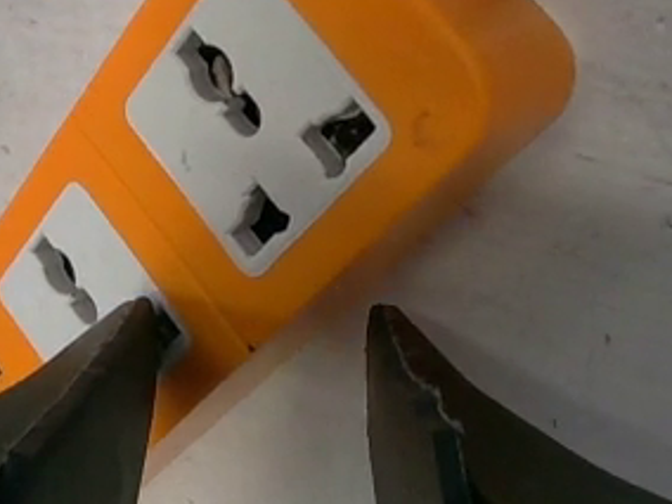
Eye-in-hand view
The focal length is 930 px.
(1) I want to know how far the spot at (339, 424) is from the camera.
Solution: 17.4 cm
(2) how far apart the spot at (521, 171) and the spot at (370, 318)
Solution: 3.3 cm
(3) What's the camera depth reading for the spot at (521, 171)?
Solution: 14.2 cm
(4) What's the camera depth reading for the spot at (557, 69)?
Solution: 12.8 cm
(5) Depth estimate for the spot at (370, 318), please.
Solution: 14.9 cm
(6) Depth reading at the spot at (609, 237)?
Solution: 13.8 cm
